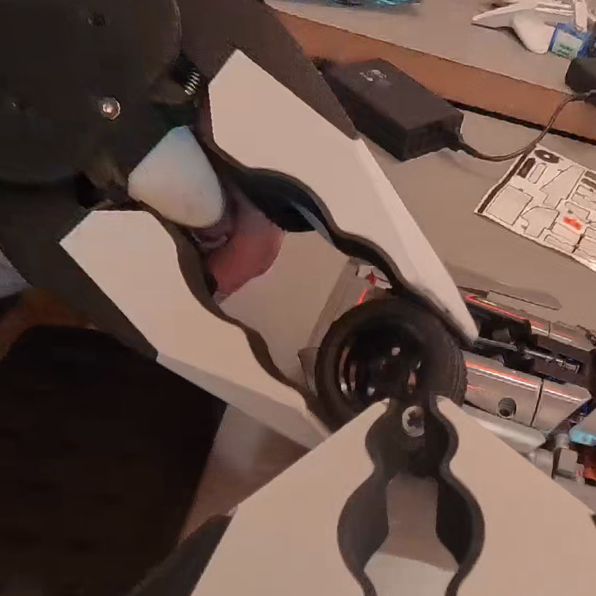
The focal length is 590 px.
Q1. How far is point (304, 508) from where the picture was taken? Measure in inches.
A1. Approx. 3.6 inches

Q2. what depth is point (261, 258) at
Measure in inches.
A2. Approx. 10.4 inches

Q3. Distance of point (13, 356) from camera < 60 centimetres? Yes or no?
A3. Yes

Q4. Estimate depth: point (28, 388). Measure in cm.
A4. Approx. 28.2 centimetres

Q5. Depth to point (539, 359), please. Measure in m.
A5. Approx. 0.247 metres

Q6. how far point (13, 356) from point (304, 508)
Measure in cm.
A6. Approx. 24.0 centimetres

